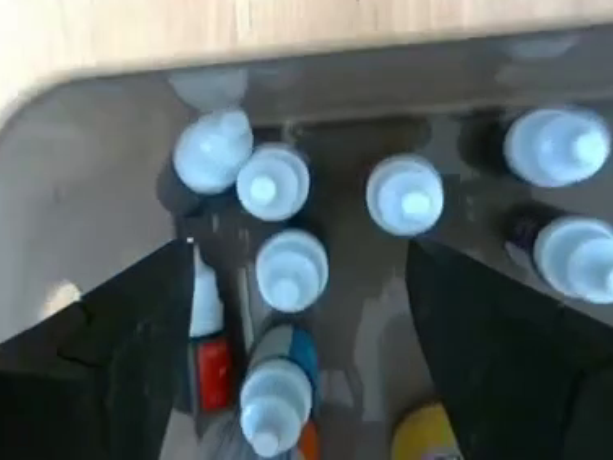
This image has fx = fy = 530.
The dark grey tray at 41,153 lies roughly 11.0 cm from the fingertips.
